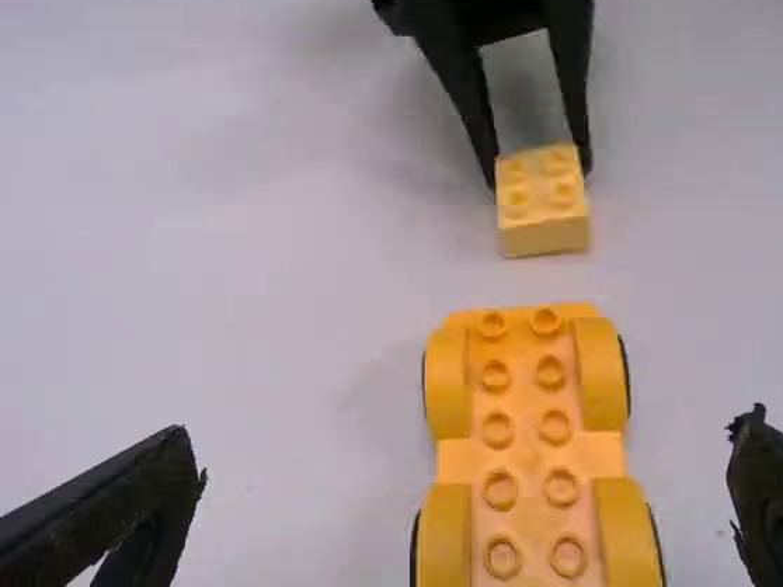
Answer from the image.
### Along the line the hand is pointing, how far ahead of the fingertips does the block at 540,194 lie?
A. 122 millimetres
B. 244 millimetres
A

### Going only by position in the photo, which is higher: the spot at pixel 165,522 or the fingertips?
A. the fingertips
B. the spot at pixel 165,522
A

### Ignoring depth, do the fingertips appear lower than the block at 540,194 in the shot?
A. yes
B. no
A

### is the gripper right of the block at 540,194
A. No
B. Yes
A

